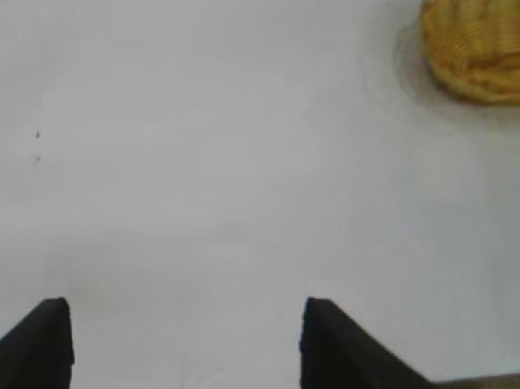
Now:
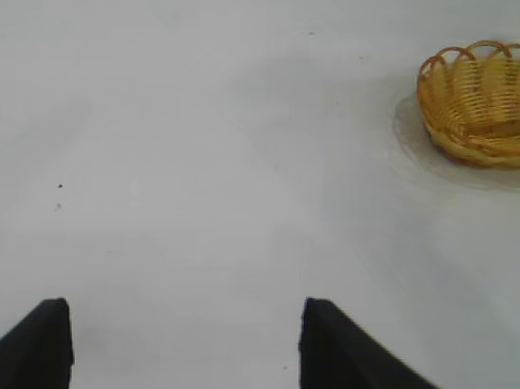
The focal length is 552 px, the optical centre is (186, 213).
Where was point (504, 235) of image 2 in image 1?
[505, 178]
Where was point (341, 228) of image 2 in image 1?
[336, 173]
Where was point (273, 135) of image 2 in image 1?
[263, 71]
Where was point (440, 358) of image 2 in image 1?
[436, 309]
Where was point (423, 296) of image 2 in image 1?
[420, 245]
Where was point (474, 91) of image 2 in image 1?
[480, 19]
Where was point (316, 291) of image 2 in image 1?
[310, 242]
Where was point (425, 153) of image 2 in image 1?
[425, 89]
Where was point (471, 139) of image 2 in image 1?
[474, 74]
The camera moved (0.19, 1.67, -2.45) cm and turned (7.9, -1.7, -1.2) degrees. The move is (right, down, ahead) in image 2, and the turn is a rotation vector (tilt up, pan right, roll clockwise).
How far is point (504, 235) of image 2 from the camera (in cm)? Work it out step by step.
In image 1: (505, 178)
Lens distortion: small
With the camera's turn undone = (505, 178) rotated by (-7.9, 1.7, 1.2) degrees = (528, 261)
Parallax in y = 261 - 235 = 26 px
Pixels from centre = 261 - 213 = 48 px
Depth = (focal length * move down - pixels from centre * move ahead) / parallax = (552 * 1.67 - 48 * (-2.45)) / 26 = (921.84 - (-117.6)) / 26 = 1039.44 / 26 = 40.0 cm
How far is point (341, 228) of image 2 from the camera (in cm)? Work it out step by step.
In image 1: (336, 173)
Lens distortion: small
With the camera's turn undone = (336, 173) rotated by (-7.9, 1.7, 1.2) degrees = (354, 253)
Parallax in y = 253 - 228 = 25 px
Pixels from centre = 253 - 213 = 40 px
Depth = (focal length * move down - pixels from centre * move ahead) / parallax = (552 * 1.67 - 40 * (-2.45)) / 25 = (921.84 - (-98)) / 25 = 1019.84 / 25 = 40.8 cm
